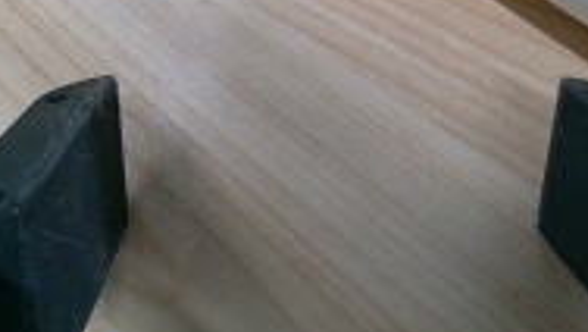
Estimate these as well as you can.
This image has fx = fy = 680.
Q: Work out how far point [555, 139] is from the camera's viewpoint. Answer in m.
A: 0.090 m
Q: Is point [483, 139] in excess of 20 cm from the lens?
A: no
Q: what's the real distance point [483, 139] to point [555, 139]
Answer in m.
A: 0.022 m
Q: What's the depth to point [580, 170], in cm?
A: 8.4 cm
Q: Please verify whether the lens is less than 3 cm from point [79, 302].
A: no
